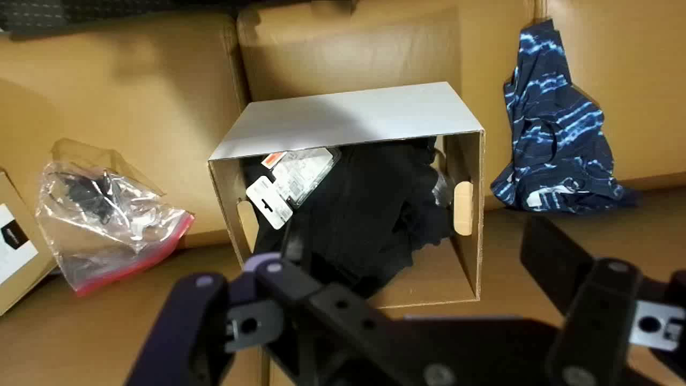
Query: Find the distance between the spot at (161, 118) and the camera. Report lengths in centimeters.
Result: 79.0cm.
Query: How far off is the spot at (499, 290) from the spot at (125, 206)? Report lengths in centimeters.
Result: 73.1cm.
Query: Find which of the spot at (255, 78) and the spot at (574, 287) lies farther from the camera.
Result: The spot at (255, 78).
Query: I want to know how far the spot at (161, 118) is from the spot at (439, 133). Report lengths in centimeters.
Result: 55.7cm.
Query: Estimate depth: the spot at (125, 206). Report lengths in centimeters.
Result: 77.2cm.
